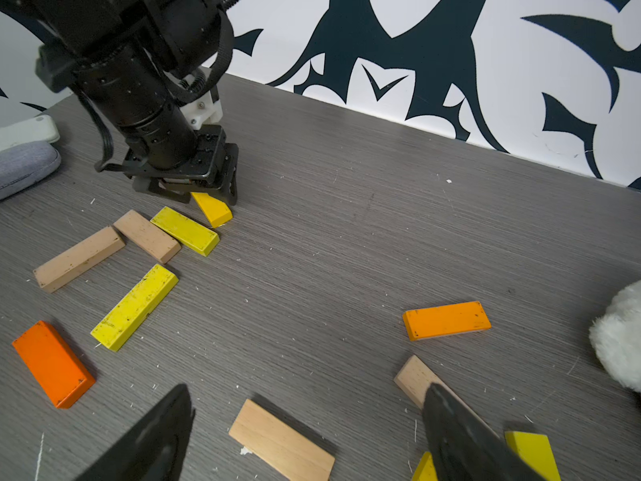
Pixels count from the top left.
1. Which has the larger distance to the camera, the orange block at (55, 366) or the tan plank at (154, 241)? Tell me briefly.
My answer is the tan plank.
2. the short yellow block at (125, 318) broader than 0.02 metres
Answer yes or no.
Yes
